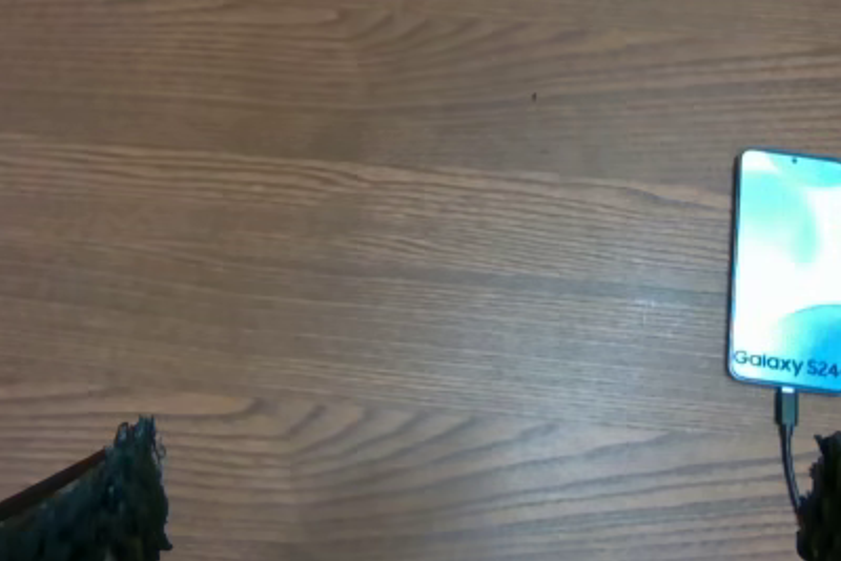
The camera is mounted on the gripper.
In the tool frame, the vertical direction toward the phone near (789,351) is down.
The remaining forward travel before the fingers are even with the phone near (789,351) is 28.1 centimetres.
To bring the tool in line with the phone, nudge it right.
